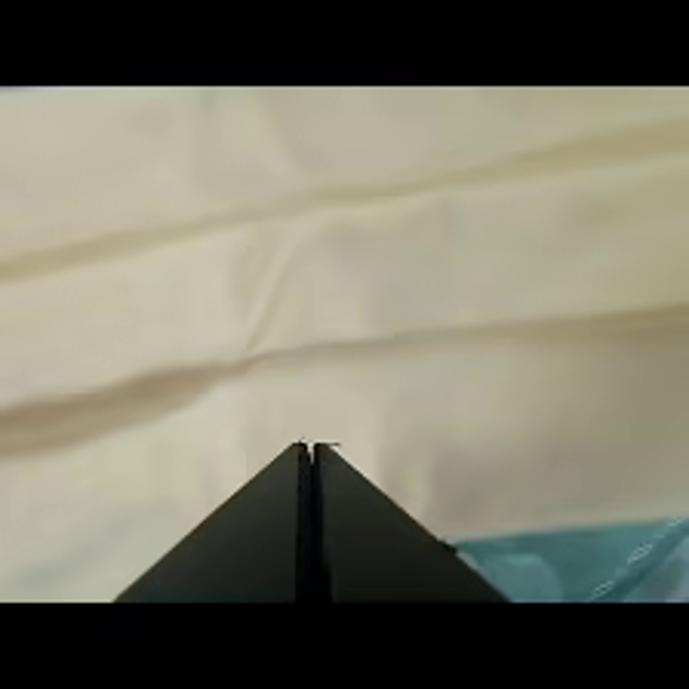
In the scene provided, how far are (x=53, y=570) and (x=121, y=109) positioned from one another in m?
0.16

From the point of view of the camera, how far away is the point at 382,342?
317 mm

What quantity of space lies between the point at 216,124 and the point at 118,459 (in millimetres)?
125

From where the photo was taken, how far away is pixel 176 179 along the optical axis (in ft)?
0.85

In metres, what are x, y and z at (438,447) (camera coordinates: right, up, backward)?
(0.054, -0.042, -0.339)

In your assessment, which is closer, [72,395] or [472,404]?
[72,395]

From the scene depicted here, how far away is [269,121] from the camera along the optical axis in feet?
0.90

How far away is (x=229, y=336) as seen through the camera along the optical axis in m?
0.28

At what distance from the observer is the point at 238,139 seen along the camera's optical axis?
27.0 centimetres

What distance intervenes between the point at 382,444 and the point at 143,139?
0.16m

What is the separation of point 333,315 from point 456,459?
0.319ft

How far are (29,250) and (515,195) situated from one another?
0.702 feet

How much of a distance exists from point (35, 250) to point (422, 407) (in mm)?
176

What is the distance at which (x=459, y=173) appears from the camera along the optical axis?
32.4cm

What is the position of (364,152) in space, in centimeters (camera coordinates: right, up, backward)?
(1.7, 8.2, -29.8)

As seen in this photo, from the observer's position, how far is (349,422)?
1.026 ft

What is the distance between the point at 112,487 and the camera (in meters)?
0.26

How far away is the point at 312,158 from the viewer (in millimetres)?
286

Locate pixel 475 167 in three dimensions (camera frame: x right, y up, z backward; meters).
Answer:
(0.068, 0.084, -0.328)
